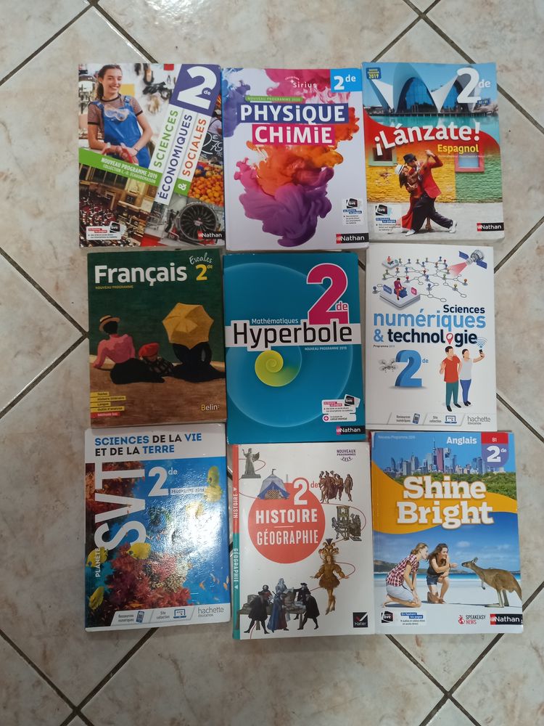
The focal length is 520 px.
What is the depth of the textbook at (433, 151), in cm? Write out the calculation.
Endpoints: (432, 64), (432, 238)
Actual size ≈ 26.9 cm
Size in the image = 238 − 64 = 174 px
Distance from the camera = focal length × actual size / size in the image = 520 × 26.9 / 174 = 80.4 cm
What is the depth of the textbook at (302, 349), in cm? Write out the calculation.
Endpoints: (294, 253), (294, 443)
Actual size ≈ 27.9 cm
Size in the image = 443 − 253 = 190 px
Distance from the camera = focal length × actual size / size in the image = 520 × 27.9 / 190 = 76.4 cm
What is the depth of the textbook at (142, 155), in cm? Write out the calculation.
Endpoints: (151, 64), (151, 247)
Actual size ≈ 27.4 cm
Size in the image = 247 − 64 = 183 px
Distance from the camera = focal length × actual size / size in the image = 520 × 27.4 / 183 = 77.9 cm
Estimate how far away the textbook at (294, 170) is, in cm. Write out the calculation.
Endpoints: (294, 69), (294, 250)
Actual size ≈ 27.4 cm
Size in the image = 250 − 69 = 181 px
Distance from the camera = focal length × actual size / size in the image = 520 × 27.4 / 181 = 78.7 cm
